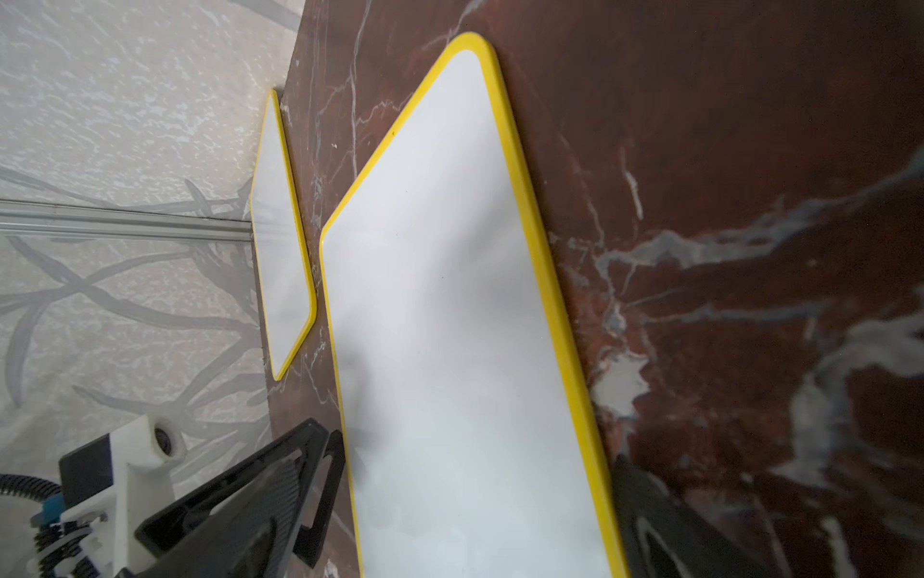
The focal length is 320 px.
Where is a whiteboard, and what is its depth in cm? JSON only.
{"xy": [284, 269], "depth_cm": 38.2}
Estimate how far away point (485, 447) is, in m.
0.134
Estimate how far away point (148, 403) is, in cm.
47.8
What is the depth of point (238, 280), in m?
0.606
